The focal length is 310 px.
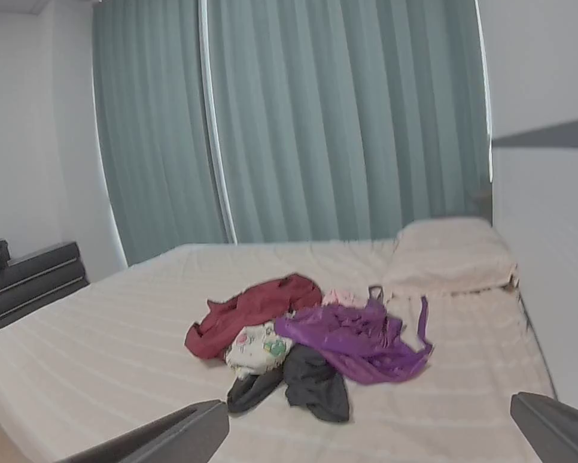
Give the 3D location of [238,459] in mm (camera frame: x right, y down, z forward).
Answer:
(-98, 363, 438)

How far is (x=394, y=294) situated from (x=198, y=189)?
1962 mm

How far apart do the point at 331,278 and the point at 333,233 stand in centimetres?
90.0

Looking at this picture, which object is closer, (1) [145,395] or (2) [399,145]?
(1) [145,395]

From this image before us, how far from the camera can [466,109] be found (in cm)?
144.3

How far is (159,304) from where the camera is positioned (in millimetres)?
1202

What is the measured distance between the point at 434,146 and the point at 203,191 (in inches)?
67.53

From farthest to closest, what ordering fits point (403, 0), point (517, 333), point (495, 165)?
1. point (403, 0)
2. point (495, 165)
3. point (517, 333)

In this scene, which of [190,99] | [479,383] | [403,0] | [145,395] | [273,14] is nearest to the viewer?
[479,383]

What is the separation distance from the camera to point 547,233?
433mm

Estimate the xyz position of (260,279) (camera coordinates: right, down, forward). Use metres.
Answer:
(-0.119, 0.194, 1.279)

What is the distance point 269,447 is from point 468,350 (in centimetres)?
44.8

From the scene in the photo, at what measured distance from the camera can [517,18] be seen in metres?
0.545

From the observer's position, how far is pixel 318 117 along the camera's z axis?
6.070 feet

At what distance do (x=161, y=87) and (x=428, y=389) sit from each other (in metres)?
2.738

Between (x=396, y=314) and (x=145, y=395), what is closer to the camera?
(x=145, y=395)

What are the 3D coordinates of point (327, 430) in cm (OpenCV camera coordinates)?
(5.2, 33.4, 46.1)

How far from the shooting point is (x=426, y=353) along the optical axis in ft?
1.908

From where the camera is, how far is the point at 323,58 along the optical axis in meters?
1.742

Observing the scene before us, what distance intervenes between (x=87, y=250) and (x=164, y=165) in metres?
1.212

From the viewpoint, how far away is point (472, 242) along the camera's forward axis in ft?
3.024

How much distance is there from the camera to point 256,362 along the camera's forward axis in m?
0.617

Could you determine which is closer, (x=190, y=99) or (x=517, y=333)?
(x=517, y=333)
